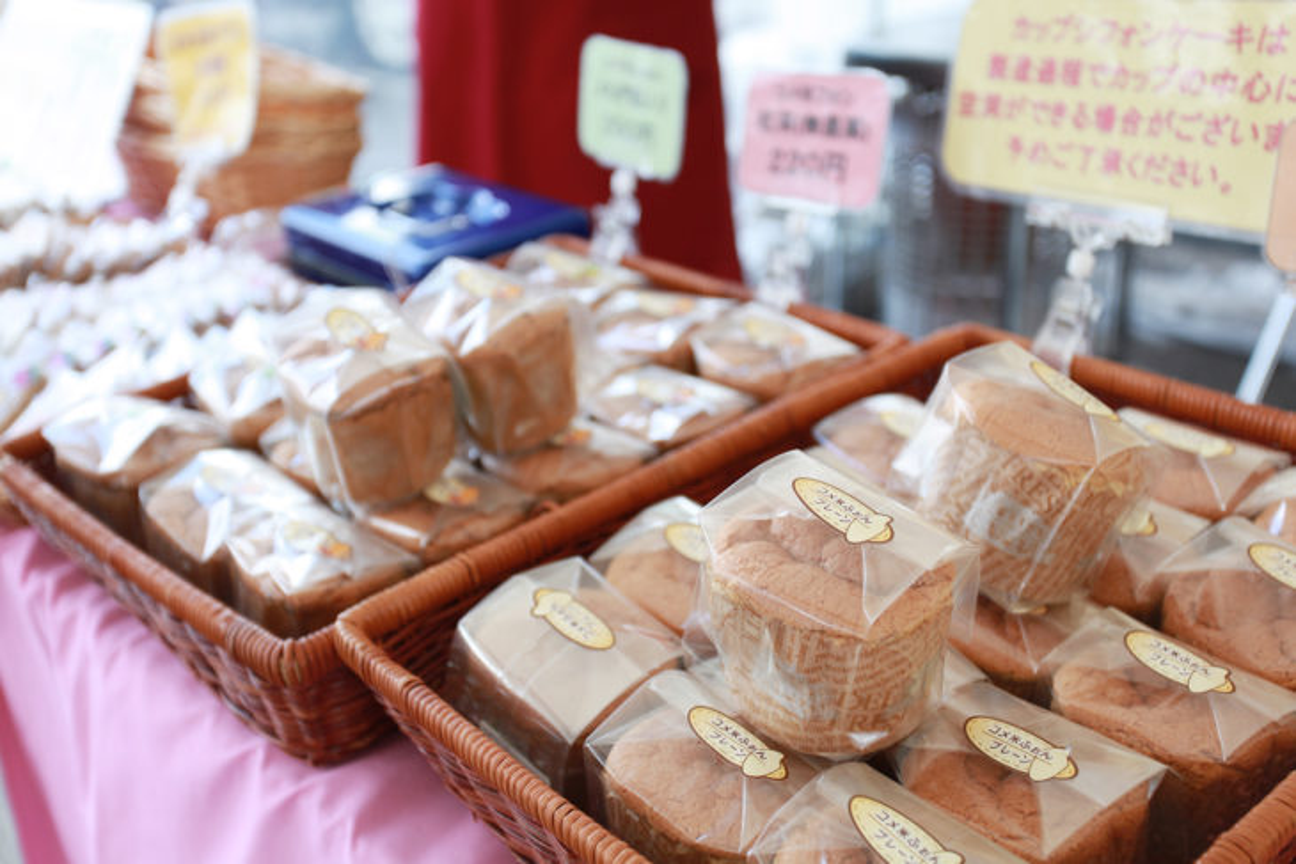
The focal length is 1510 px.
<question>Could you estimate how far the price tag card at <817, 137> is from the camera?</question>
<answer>817 mm.</answer>
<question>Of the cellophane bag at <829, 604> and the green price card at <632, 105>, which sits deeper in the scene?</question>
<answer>The green price card.</answer>
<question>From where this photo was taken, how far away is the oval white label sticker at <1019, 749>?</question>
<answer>559 mm.</answer>
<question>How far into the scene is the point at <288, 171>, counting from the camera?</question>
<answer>1139 mm.</answer>
